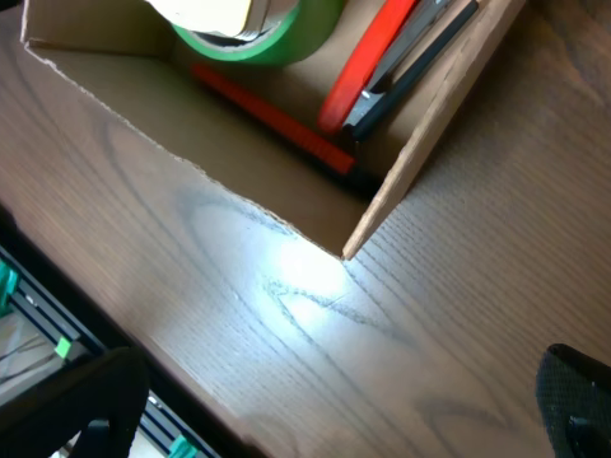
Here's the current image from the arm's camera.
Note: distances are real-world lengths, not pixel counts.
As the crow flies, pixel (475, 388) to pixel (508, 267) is 91mm.
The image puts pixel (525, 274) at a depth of 236mm.
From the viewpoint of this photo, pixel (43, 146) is 370mm away.
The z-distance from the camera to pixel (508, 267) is 238mm.
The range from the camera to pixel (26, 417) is 68mm.
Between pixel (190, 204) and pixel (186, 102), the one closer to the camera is pixel (186, 102).
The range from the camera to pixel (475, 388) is 271mm.
